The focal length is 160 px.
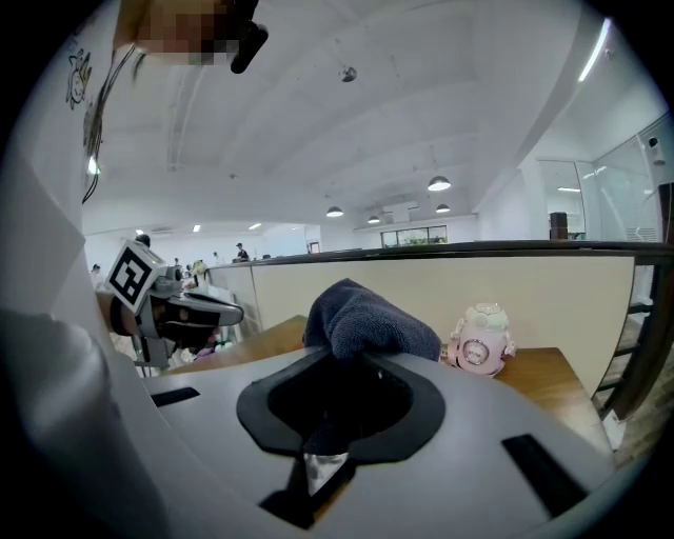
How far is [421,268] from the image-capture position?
0.415m

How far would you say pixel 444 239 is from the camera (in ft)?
16.341

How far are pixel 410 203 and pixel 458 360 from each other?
6026 millimetres

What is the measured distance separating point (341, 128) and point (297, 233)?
3751mm

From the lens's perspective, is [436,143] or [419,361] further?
[436,143]

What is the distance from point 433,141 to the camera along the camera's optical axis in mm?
2709

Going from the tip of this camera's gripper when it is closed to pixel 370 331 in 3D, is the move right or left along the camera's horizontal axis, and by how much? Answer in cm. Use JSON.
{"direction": "right", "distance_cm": 2.2}

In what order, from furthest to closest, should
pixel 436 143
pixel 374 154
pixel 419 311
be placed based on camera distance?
pixel 374 154, pixel 436 143, pixel 419 311

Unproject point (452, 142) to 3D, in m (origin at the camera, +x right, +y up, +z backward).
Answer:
(2.401, 2.811, -2.608)

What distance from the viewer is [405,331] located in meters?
0.093

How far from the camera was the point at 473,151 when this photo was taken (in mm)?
2677

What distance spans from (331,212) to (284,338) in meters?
5.053

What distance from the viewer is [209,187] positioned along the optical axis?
294.9 cm

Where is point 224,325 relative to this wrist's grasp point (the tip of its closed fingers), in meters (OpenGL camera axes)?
(-0.155, -0.025, -0.071)

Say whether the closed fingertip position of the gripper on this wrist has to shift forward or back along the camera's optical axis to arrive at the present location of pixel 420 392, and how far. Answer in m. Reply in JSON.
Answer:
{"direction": "back", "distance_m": 0.054}

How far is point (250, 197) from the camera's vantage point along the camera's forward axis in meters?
3.823

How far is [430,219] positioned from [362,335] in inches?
242.72

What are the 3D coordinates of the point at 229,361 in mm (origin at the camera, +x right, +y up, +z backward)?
(-368, -298, -394)

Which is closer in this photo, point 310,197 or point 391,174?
point 391,174

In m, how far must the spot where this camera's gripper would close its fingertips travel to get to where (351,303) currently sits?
0.031

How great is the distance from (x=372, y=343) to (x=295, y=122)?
3.662m

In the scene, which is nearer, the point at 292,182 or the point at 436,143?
the point at 436,143

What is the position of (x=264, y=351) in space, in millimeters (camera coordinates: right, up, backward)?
(-268, -279, -463)

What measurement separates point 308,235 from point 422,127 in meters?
4.691

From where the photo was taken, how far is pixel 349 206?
19.496 ft

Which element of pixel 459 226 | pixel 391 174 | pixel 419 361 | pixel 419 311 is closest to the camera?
pixel 419 361

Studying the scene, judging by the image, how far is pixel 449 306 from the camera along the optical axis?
382 mm
